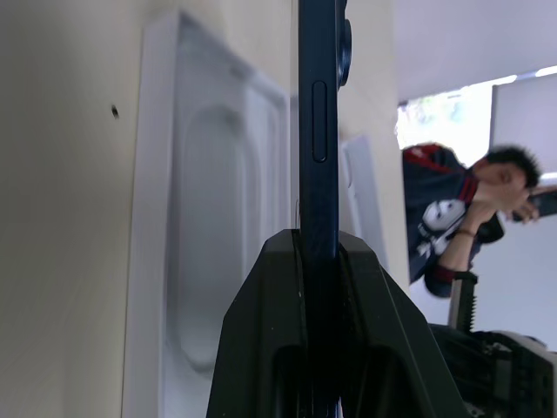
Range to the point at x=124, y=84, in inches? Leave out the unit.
5.4

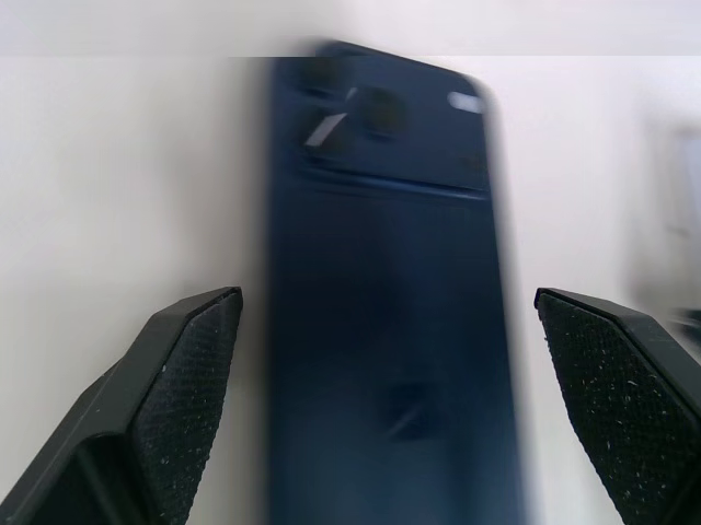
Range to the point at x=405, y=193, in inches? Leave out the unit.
4.7

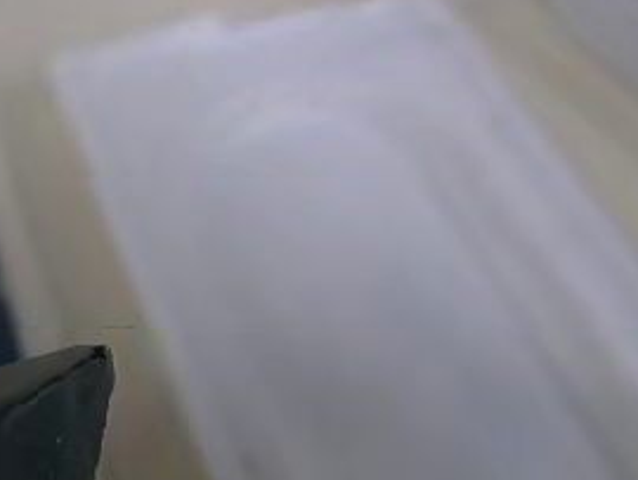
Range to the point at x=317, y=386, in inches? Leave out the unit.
6.1

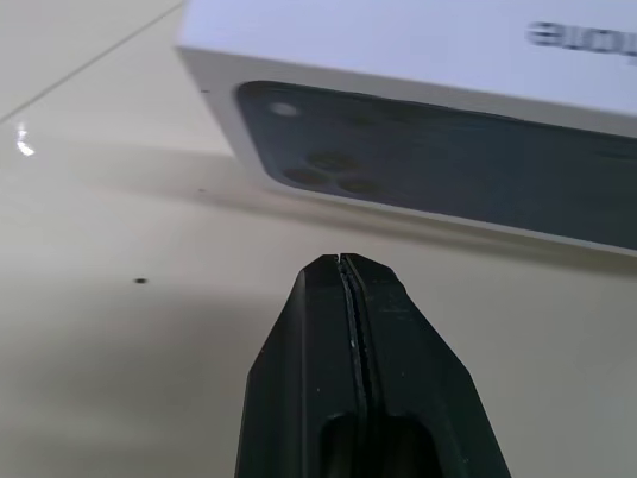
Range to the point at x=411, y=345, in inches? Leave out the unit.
2.6

